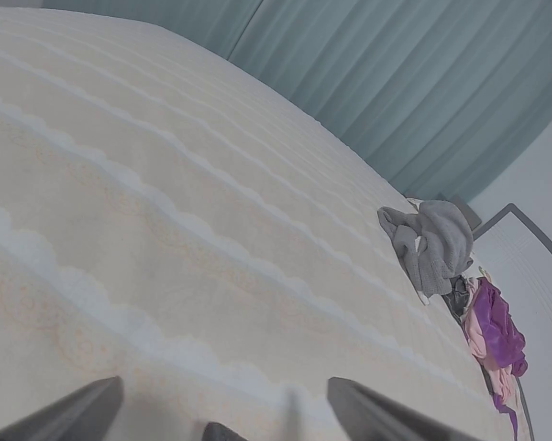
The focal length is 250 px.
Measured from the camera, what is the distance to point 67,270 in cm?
7.9

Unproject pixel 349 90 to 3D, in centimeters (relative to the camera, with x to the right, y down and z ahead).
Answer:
(42.0, -72.4, 133.1)

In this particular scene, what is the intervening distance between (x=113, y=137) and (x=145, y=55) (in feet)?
1.167

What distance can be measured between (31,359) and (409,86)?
1.672 m

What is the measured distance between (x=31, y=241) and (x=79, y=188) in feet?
0.146

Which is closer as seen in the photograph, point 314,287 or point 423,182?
point 314,287

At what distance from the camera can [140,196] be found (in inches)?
5.39

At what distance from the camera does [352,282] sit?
23.0 cm

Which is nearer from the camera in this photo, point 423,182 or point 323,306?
point 323,306

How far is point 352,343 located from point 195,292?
0.404 ft

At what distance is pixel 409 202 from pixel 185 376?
1430 mm

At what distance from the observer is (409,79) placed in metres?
1.248

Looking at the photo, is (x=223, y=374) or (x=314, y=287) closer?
(x=223, y=374)

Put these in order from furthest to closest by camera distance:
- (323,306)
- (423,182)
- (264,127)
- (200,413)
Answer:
(423,182) → (264,127) → (323,306) → (200,413)

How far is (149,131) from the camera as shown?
19.6 centimetres

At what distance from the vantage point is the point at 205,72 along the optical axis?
0.527 metres

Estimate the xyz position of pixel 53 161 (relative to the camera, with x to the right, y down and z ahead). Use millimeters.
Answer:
(-128, -42, 111)

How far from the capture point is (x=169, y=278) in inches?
4.38

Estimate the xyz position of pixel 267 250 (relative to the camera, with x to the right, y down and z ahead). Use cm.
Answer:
(-0.6, 2.1, 17.7)

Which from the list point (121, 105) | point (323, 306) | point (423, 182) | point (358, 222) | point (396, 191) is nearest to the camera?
point (323, 306)

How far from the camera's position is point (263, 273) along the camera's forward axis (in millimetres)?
158

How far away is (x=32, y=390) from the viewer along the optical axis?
0.043m

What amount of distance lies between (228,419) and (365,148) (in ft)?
5.207
